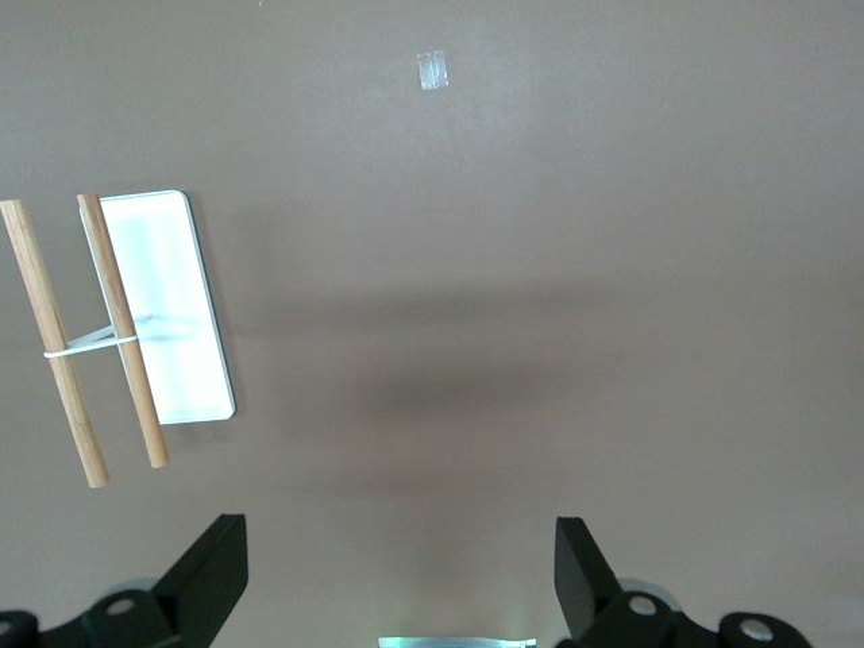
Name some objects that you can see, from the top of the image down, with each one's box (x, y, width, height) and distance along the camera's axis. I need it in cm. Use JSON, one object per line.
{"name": "clear tape piece", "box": [417, 50, 31, 40], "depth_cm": 46.6}
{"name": "shiny light blue object", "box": [101, 190, 134, 234], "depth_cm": 51.5}
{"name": "white rack with wooden rods", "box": [0, 194, 169, 293], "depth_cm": 40.5}

